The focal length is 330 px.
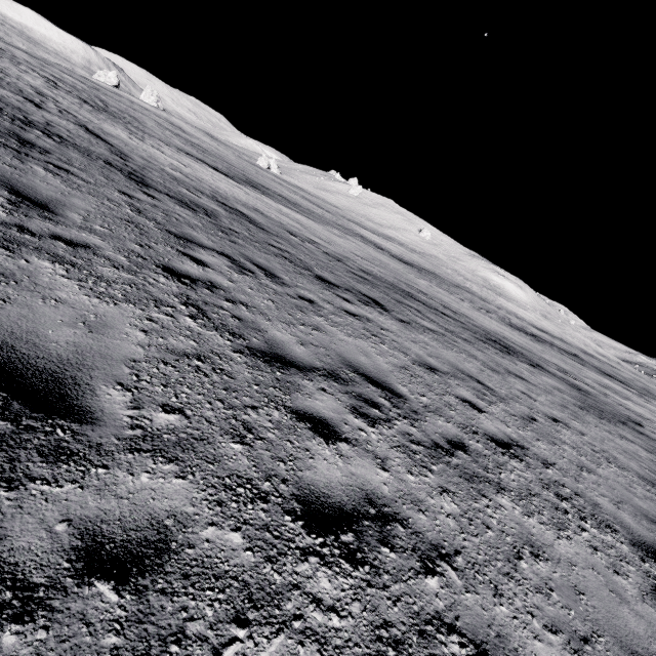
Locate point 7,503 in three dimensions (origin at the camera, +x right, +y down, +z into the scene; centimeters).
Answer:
(-155, 85, 159)

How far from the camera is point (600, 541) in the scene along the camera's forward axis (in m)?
4.14

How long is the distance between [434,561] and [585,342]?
97629mm

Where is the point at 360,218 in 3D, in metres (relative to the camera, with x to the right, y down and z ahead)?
(7.30, -24.67, 74.12)

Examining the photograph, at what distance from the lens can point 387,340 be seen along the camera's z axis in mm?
7418

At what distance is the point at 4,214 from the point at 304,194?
65.8 m

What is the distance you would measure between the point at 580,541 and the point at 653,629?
0.85m

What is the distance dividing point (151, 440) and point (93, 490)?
1.56 feet

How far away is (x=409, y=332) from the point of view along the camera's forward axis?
910 centimetres

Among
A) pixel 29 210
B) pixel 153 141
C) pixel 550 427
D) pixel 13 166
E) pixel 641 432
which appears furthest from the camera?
pixel 153 141

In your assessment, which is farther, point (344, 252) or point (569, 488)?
point (344, 252)

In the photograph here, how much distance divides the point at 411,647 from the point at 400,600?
0.24 m

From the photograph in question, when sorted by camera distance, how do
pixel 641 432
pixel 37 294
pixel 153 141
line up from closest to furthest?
pixel 37 294
pixel 641 432
pixel 153 141

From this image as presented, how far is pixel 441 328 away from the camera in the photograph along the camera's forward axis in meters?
11.9

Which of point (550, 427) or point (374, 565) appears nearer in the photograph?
point (374, 565)

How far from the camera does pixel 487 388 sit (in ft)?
25.8

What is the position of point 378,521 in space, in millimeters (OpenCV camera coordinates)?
(413, 1572, 2668)

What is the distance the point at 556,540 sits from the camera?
3689 millimetres

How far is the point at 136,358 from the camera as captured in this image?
2938 mm

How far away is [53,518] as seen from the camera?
5.35 feet

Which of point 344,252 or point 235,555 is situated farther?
point 344,252

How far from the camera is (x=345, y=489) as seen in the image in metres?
2.80

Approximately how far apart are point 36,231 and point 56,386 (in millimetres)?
2925
